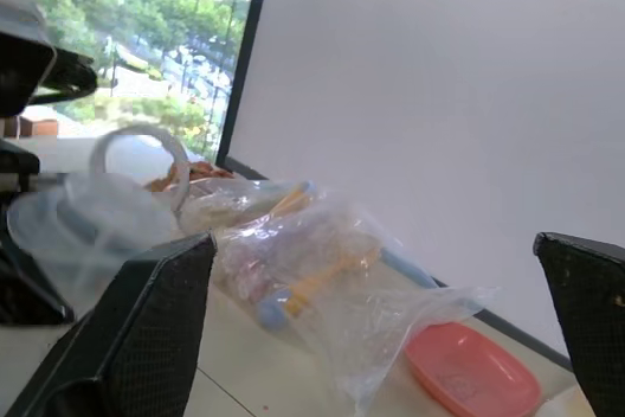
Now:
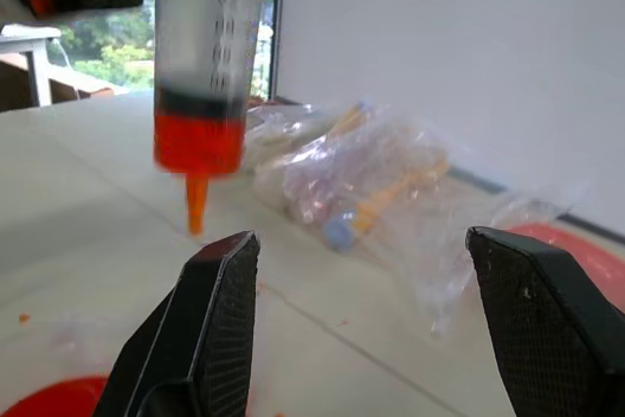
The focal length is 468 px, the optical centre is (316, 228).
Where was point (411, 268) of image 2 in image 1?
[335, 357]
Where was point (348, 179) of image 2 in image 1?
[286, 261]
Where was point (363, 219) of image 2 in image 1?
[295, 303]
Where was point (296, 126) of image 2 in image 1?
[243, 200]
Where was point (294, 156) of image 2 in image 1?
[237, 232]
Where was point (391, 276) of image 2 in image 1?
[315, 362]
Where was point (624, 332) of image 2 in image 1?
on the gripper
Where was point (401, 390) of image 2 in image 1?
out of view
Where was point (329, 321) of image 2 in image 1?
[252, 405]
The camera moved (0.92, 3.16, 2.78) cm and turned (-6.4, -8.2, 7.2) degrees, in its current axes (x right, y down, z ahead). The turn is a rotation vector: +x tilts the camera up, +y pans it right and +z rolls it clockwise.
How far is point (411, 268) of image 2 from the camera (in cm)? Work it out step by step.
In image 1: (335, 357)
Lens distortion: small
Without the rotation = (335, 357) rotated by (6.4, 8.2, -7.2) degrees = (414, 297)
Disparity in y = 297 - 268 = 29 px
Pixels from centre = 297 - 228 = 69 px
Depth = (focal length × move down - pixels from centre × move ahead) / disparity = (468 × 3.16 - 69 × 2.78) / 29 = (1478.88 - 191.82) / 29 = 1287.06 / 29 = 44.4 cm
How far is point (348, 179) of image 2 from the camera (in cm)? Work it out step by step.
In image 1: (286, 261)
Lens distortion: small
Without the rotation = (286, 261) rotated by (6.4, 8.2, -7.2) degrees = (354, 208)
Disparity in y = 208 - 179 = 29 px
Pixels from centre = 208 - 228 = -20 px
Depth = (focal length × move down - pixels from centre × move ahead) / disparity = (468 × 3.16 - (-20) × 2.78) / 29 = (1478.88 - (-55.6)) / 29 = 1534.48 / 29 = 52.9 cm
